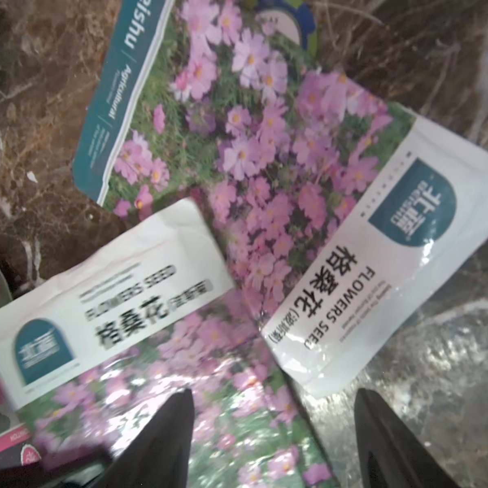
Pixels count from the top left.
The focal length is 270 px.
From the fingertips, the distance to the shop packet near [356, 200] comes to 78 mm.
